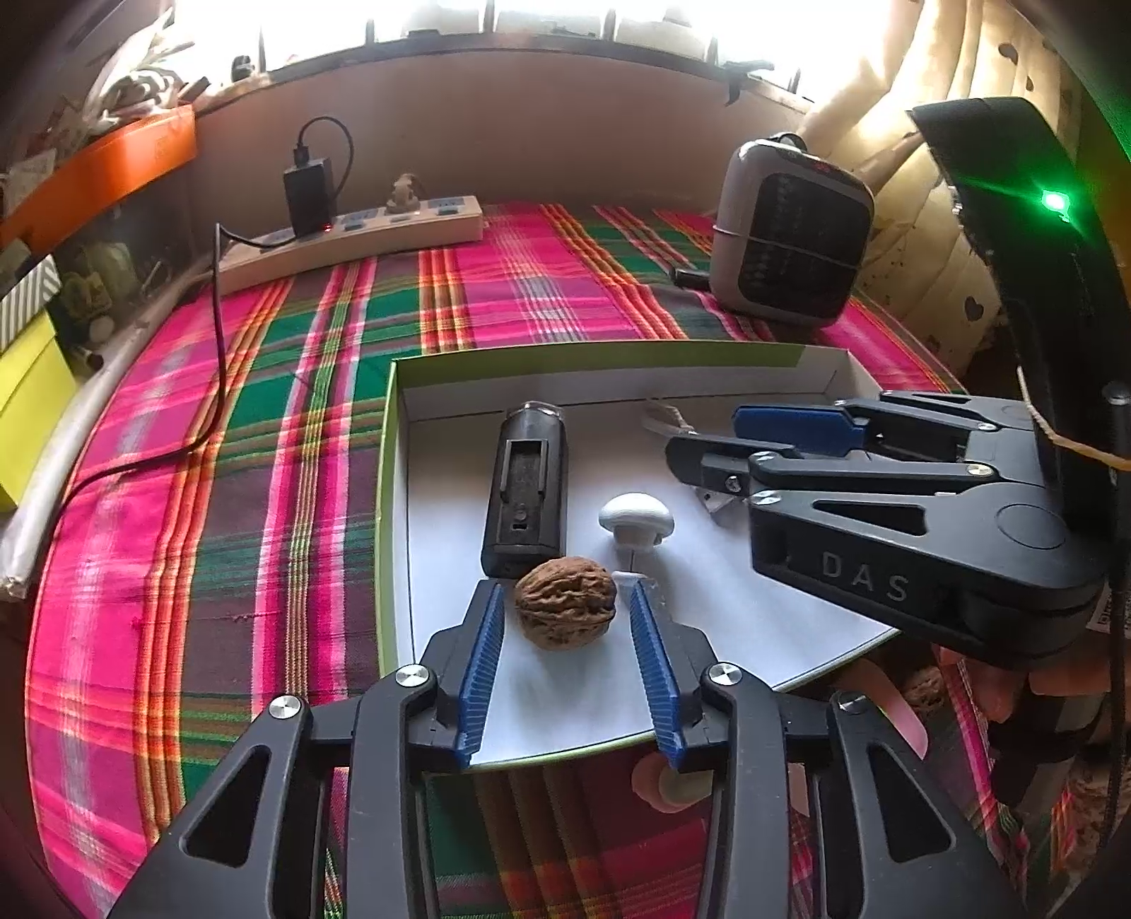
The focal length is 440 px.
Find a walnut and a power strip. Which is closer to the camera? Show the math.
Walnut: at (563, 601), depth: about 11.6 cm
Power strip: at (445, 221), depth: about 30.8 cm
Comparison: 11.6 < 30.8
Closer to the camera: walnut
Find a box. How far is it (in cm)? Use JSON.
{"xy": [555, 703], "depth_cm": 12.0}
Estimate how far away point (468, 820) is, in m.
0.10
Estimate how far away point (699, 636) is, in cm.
9.3
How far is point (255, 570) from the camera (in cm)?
13.6
